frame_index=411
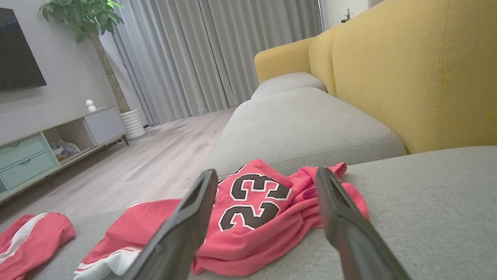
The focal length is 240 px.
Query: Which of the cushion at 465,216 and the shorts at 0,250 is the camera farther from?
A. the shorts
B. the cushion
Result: A. the shorts
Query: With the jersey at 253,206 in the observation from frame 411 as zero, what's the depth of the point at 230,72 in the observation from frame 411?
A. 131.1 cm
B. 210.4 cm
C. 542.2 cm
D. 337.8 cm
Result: D. 337.8 cm
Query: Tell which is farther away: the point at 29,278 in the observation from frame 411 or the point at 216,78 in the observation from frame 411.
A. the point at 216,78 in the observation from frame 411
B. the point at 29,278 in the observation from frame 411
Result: A. the point at 216,78 in the observation from frame 411
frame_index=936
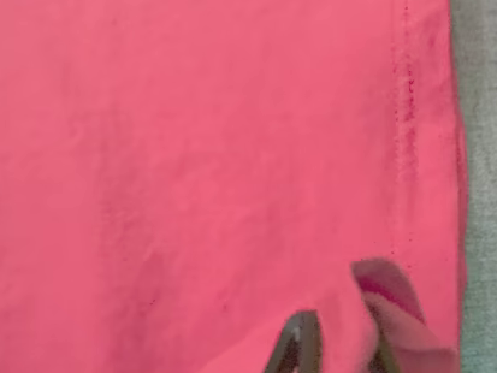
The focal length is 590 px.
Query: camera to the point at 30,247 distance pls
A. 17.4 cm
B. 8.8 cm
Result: A. 17.4 cm
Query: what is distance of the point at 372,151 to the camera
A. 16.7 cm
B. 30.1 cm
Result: A. 16.7 cm
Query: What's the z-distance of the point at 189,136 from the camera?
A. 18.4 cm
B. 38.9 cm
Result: A. 18.4 cm
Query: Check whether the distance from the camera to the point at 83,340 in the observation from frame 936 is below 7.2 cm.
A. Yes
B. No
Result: B. No
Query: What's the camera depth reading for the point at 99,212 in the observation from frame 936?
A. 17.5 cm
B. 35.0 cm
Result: A. 17.5 cm
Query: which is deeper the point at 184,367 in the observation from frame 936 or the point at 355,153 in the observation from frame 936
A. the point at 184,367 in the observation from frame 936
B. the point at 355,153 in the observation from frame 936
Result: B. the point at 355,153 in the observation from frame 936
